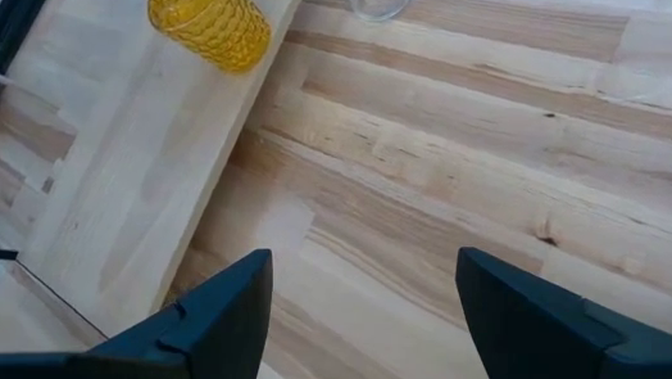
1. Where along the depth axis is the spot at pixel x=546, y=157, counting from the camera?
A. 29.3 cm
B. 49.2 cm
A
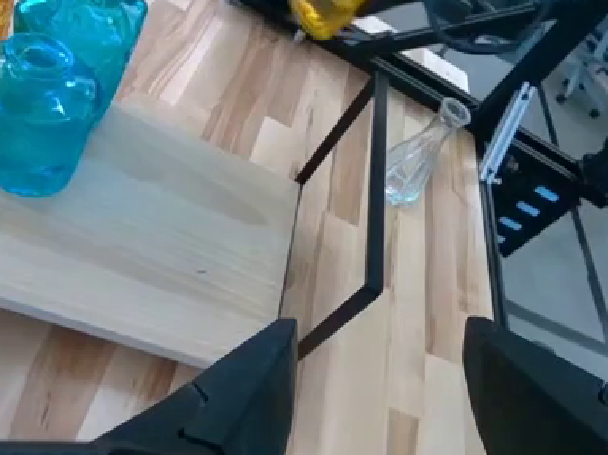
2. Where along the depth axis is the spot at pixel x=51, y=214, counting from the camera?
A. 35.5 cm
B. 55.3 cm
A
